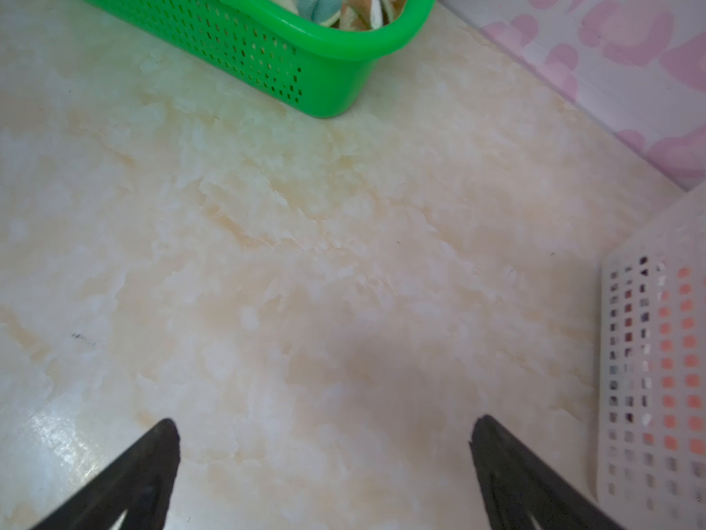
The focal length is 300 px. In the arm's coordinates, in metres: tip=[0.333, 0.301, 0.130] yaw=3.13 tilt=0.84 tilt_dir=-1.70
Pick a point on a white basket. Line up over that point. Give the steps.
White basket: pixel (675, 361)
Going straight down, the gripper lands at: (298, 407)
Offset right in the picture: about 0.216 m
Offset up in the picture: about 0.025 m
Picture right, in the arm's axes = (cos(yaw), sin(yaw)) = (cos(3.13), sin(3.13)) = (-1.000, 0.012)
Picture up, in the arm's axes = (-sin(yaw), cos(yaw)) = (-0.012, -1.000)
Move = offset right * picture right + offset up * picture up = 0.216 * (-1.000, 0.012) + 0.025 * (-0.012, -1.000) = (-0.216, -0.022) m
Target = tip + move = (0.333, 0.301) + (-0.216, -0.022) = (0.117, 0.279) m
Distance to move = sqrt((-0.216)^2 + (-0.022)^2) = 0.217 m
Lined up already (within 0.02 m)? 0.217 >= 0.02, so no
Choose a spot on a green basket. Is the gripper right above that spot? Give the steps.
Green basket: pixel (307, 63)
Going straight down, the gripper lands at: (298, 407)
Offset right in the picture: about -0.003 m
Offset up in the picture: about 0.207 m
Picture right, in the arm's axes = (cos(yaw), sin(yaw)) = (cos(3.13), sin(3.13)) = (-1.000, 0.012)
Picture up, in the arm's axes = (-sin(yaw), cos(yaw)) = (-0.012, -1.000)
Move = offset right * picture right + offset up * picture up = -0.003 * (-1.000, 0.012) + 0.207 * (-0.012, -1.000) = (0.001, -0.207) m
Target = tip + move = (0.333, 0.301) + (0.001, -0.207) = (0.334, 0.094) m
Distance to move = sqrt(0.001^2 + (-0.207)^2) = 0.207 m
Lined up (within 0.02 m)? 0.207 >= 0.02, so no
